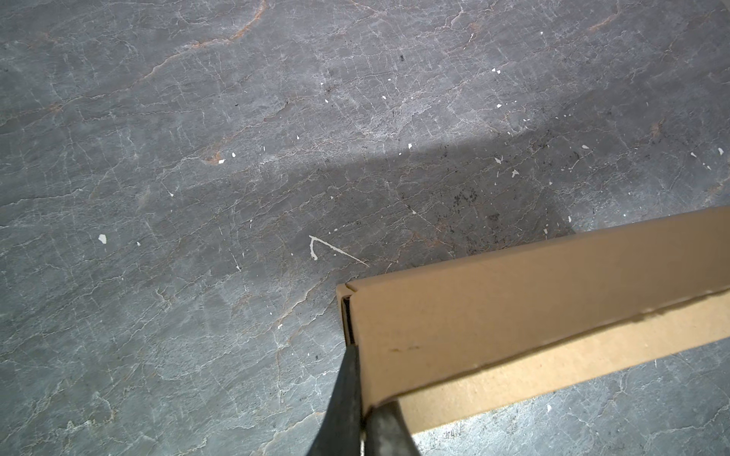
Input: Less than 0.19 m from the camera: is that where the point at (270, 185) is?
1. No
2. Yes
Output: 1.
Input: Less than 0.6 m from the camera: is that where the point at (666, 375) is?
1. Yes
2. No
Output: 1.
Input: Less than 0.7 m from the camera: is that where the point at (505, 150) is?
1. Yes
2. No
Output: 1.
Input: Less than 0.2 m from the camera: is that where the point at (472, 65) is?
1. No
2. Yes
Output: 1.
Input: Less than 0.17 m from the camera: is that where the point at (321, 76) is?
1. No
2. Yes
Output: 1.
Input: Less than 0.6 m from the camera: is that where the point at (381, 94) is?
1. Yes
2. No
Output: 1.
Input: In this picture, how far from the camera is the point at (318, 59)?
1. 0.180 m
2. 0.328 m
Output: 2.
